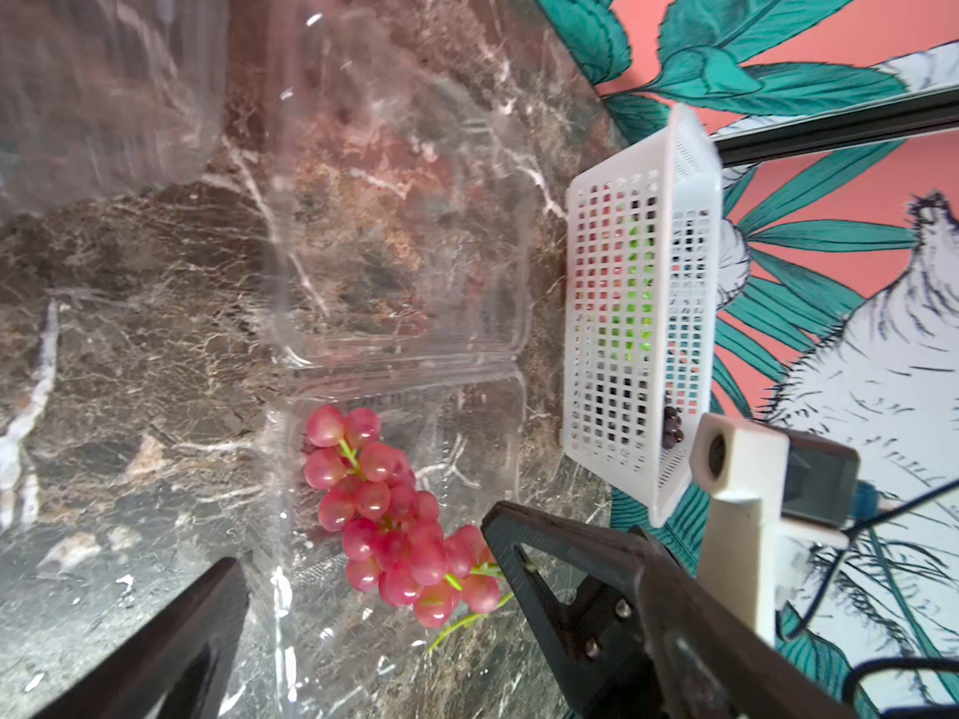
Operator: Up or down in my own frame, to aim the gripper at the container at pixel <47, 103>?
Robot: up
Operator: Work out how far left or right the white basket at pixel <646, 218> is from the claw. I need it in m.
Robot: 0.175 m right
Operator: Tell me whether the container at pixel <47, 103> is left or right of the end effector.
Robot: left
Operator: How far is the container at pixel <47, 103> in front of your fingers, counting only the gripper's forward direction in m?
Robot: 0.089 m
